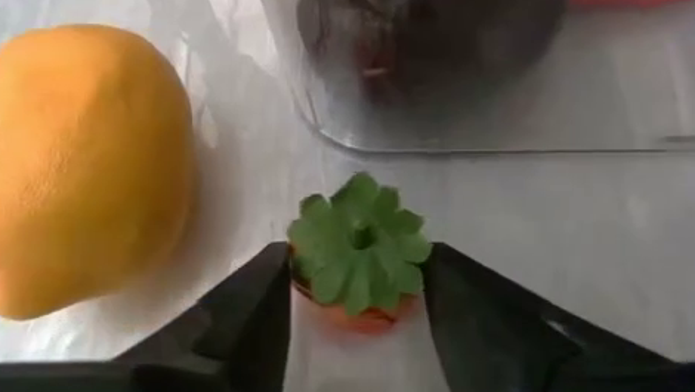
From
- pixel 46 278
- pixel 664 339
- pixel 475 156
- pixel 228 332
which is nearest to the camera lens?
pixel 228 332

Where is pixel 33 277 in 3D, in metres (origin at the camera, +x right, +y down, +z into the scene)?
(-0.059, 0.015, 0.085)

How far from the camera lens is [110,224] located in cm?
8.9

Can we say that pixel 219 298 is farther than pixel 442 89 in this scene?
No

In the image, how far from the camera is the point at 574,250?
126mm

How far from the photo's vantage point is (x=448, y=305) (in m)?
0.092

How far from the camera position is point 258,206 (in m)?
0.131

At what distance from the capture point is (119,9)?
0.539ft

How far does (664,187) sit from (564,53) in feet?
0.162

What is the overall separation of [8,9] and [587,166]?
0.203 meters

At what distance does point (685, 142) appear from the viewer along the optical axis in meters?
0.139

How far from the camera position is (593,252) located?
0.125 metres

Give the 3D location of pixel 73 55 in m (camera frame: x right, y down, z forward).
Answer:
(-0.058, -0.030, 0.097)

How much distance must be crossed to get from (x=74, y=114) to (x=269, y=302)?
52 mm

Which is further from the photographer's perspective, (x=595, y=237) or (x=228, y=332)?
(x=595, y=237)

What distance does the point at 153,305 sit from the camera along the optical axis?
11.9 cm

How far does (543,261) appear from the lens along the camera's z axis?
124mm

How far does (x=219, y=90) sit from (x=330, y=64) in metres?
0.045

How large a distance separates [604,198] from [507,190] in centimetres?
2.5

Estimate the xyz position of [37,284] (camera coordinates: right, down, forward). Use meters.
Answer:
(-0.058, 0.017, 0.086)

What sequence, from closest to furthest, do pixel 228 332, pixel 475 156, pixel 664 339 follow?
pixel 228 332, pixel 664 339, pixel 475 156

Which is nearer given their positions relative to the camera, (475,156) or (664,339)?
(664,339)

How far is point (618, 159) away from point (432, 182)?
0.052 metres
